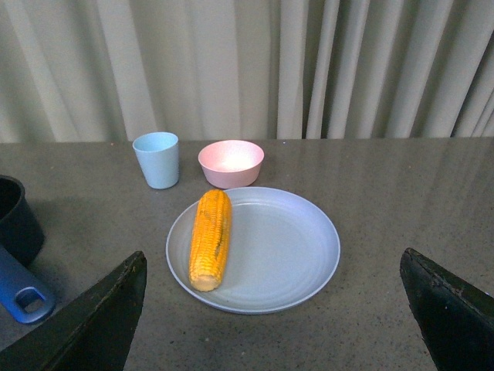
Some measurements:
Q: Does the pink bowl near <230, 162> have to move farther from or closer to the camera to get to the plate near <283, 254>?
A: closer
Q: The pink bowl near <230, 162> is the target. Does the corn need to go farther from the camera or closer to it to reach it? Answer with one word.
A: farther
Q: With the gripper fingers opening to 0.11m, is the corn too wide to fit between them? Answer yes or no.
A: no
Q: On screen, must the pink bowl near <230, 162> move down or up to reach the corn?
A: down
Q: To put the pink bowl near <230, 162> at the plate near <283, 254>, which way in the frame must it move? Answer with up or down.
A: down
